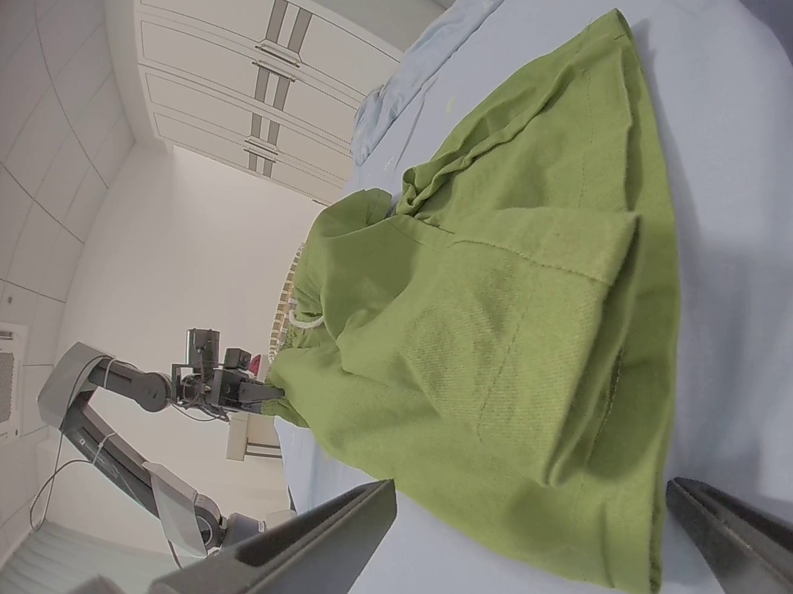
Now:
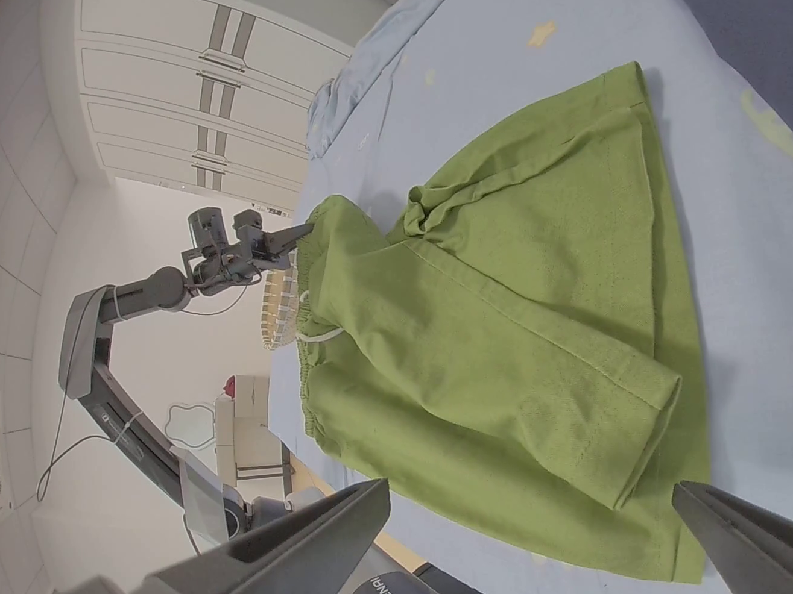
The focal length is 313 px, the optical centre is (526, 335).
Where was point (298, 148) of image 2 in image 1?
[348, 148]
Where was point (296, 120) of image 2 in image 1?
[347, 121]
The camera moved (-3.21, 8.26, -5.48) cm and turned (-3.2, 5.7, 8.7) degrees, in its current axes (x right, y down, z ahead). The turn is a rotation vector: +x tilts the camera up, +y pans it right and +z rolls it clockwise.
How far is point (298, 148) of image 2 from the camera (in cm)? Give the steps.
In image 1: (348, 148)
Lens distortion: too large to triangulate
Estimated depth: about 137.4 cm
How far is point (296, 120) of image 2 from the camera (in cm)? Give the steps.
In image 1: (347, 121)
Lens distortion: too large to triangulate
Estimated depth: about 117.6 cm
